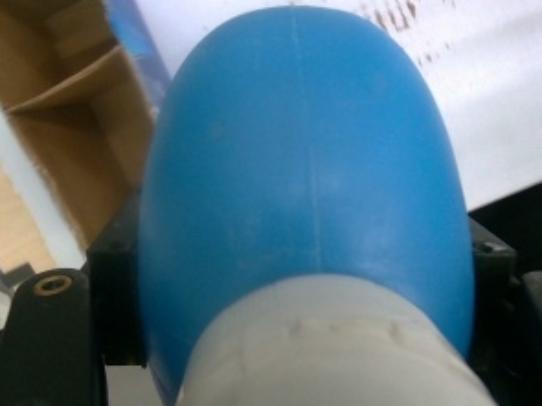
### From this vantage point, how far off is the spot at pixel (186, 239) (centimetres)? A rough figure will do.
About 7 cm

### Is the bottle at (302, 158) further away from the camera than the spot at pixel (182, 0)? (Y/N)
N

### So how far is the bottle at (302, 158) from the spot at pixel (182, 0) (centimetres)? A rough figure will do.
About 40 cm

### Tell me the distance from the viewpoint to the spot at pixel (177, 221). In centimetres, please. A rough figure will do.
About 7 cm

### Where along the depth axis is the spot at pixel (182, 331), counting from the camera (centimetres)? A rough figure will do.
About 7 cm

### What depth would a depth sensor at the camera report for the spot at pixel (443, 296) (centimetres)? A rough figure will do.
About 7 cm

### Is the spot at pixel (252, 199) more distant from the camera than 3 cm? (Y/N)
Y

